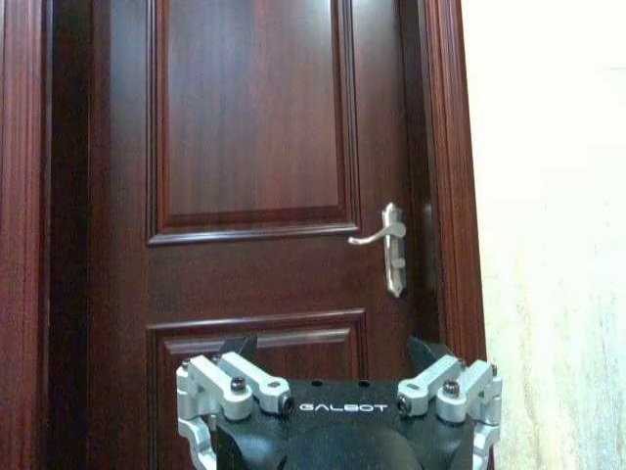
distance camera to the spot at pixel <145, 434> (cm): 61.6
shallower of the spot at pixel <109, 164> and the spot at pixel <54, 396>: spot at pixel <54, 396>
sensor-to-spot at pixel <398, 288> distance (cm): 64.8
